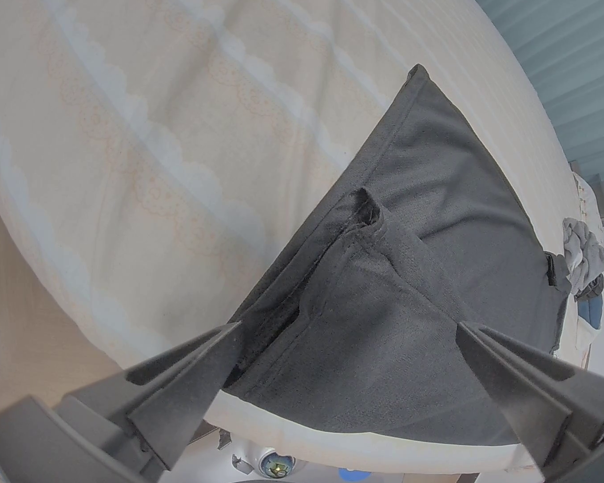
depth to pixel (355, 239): 127 mm.
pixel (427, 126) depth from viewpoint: 170 mm.
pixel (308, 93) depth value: 136 mm.
